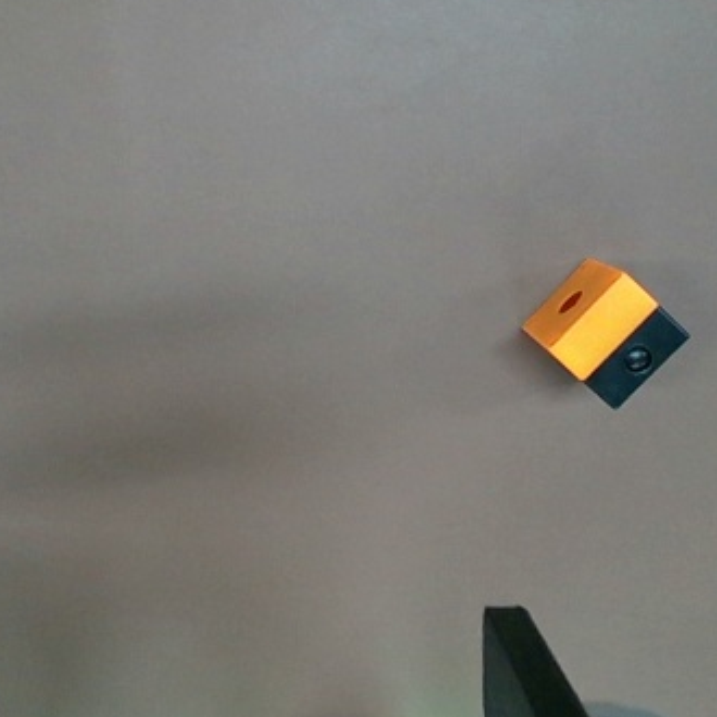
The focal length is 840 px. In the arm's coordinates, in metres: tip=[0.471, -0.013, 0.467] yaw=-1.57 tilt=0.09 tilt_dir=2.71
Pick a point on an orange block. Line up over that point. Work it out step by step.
Orange block: at (594, 313)
Spot straight below the gripper: (294, 277)
Offset right in the picture: about 0.199 m
Offset up in the picture: about -0.015 m
Picture right, in the arm's axes = (cos(yaw), sin(yaw)) = (cos(-1.57), sin(-1.57)) = (0.001, -1.000)
Picture up, in the arm's axes = (-sin(yaw), cos(yaw)) = (1.000, 0.001)
Move = offset right * picture right + offset up * picture up = 0.199 * (0.001, -1.000) + (-0.015) * (1.000, 0.001) = (-0.015, -0.199) m
Goal = tip + move = (0.471, -0.013) + (-0.015, -0.199) = (0.456, -0.212) m
Length of the move = sqrt((-0.015)^2 + (-0.199)^2) = 0.200 m
Lined up to begin with (within 0.02 m)? 0.200 >= 0.02, so no
